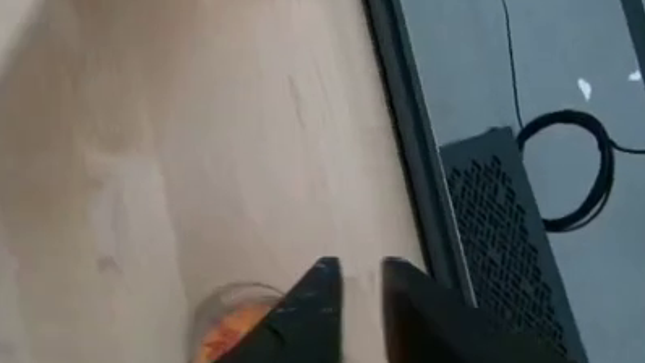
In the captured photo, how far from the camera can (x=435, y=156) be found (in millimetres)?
352

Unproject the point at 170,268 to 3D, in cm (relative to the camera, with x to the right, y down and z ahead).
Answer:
(-9.4, 5.4, 32.2)

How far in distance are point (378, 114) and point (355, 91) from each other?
0.073 feet

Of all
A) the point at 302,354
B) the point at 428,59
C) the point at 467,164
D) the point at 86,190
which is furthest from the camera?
the point at 428,59

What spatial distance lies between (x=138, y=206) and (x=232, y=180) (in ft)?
0.20

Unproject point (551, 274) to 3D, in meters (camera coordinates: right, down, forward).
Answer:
(0.297, 0.121, 0.685)

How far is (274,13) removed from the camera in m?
0.36

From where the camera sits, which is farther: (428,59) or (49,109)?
(428,59)

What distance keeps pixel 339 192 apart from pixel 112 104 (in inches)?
6.14

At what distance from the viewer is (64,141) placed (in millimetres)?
317

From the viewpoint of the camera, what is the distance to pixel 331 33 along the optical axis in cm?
36.8

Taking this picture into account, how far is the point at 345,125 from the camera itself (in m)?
0.36

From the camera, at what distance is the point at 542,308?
2.213ft

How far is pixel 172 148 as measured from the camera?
1.091 feet

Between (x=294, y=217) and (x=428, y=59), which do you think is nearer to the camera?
(x=294, y=217)

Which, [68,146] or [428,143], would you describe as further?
[428,143]

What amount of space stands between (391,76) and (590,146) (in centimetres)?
112.7

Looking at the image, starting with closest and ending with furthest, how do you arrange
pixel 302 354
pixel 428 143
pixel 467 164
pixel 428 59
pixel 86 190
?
pixel 302 354 → pixel 86 190 → pixel 428 143 → pixel 467 164 → pixel 428 59

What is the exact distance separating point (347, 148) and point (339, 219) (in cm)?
4.9

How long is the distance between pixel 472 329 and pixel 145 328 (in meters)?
0.28

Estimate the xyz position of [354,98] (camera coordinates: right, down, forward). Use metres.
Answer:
(0.021, -0.057, 0.363)

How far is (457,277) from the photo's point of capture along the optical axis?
0.34m

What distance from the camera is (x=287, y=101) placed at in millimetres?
353
